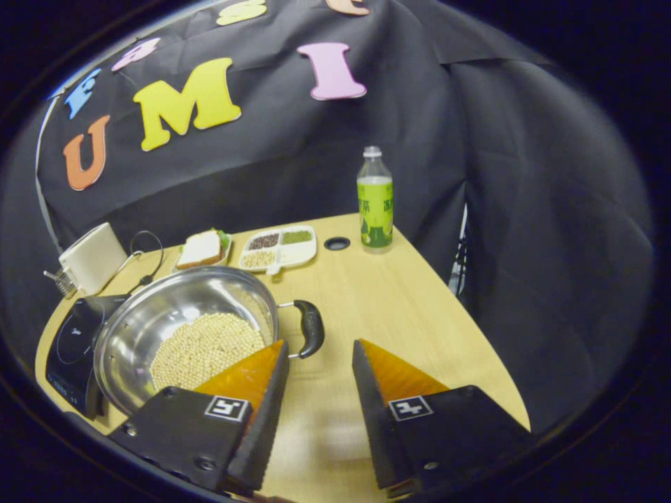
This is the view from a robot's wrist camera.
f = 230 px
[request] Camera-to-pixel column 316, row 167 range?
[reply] Approx. 644 millimeters.
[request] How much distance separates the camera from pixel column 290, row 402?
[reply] Approx. 178 millimeters.
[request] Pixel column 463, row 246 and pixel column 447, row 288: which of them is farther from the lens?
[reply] Pixel column 463, row 246.
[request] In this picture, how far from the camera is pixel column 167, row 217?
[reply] Approx. 597 millimeters.
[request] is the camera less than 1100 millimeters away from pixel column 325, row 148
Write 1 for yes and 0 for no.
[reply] 1
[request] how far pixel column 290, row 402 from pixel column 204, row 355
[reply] Approx. 139 millimeters.
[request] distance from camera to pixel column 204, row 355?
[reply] Approx. 230 millimeters.
